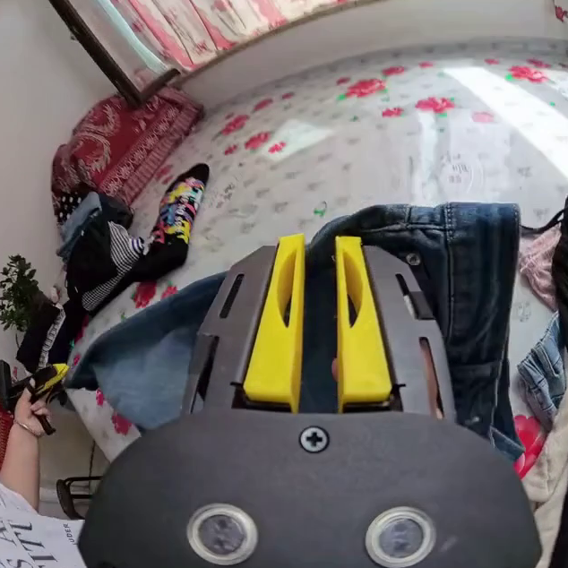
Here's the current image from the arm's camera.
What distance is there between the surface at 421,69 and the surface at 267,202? 101.9 cm
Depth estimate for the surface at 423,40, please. 84.3 cm
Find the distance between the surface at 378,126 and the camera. 73.3 cm
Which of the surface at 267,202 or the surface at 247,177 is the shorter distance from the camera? the surface at 267,202
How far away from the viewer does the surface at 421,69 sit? 80.0 cm
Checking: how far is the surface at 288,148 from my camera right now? 90.9 cm
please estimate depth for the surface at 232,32 107.6 cm
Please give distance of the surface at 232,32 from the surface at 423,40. 118.3 cm
